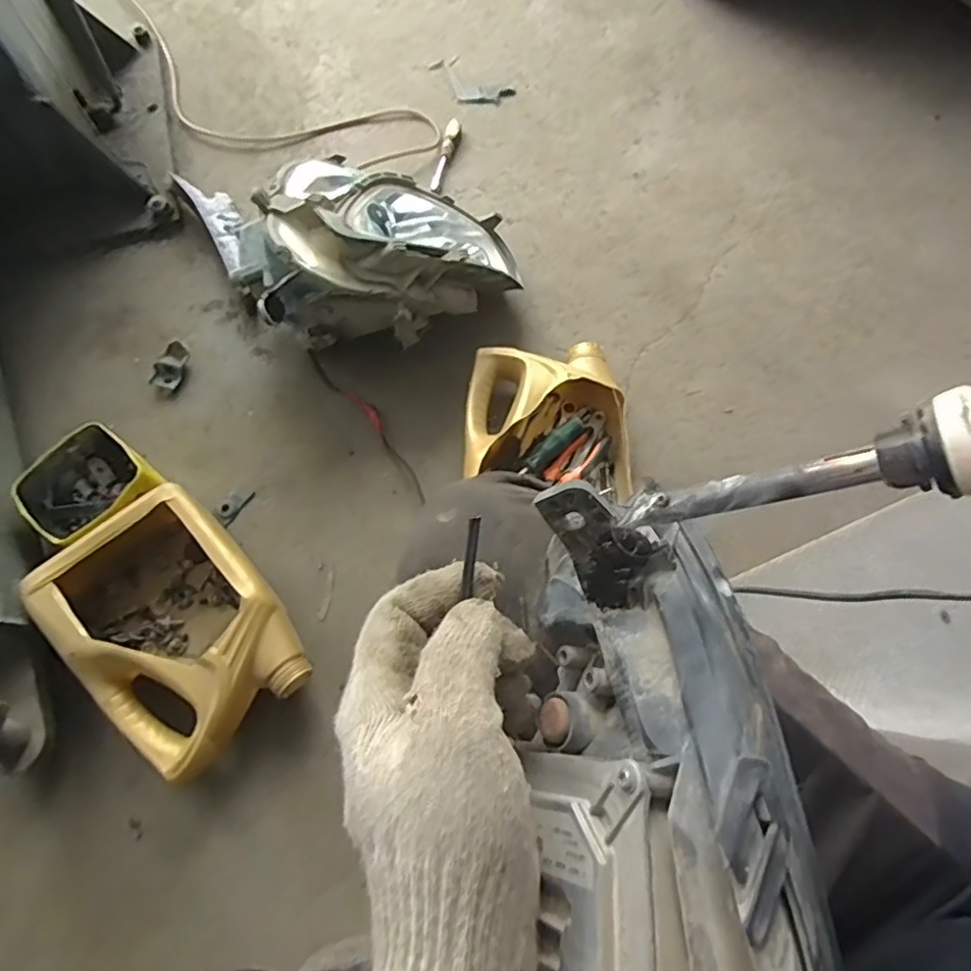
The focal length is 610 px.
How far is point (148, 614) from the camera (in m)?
0.645
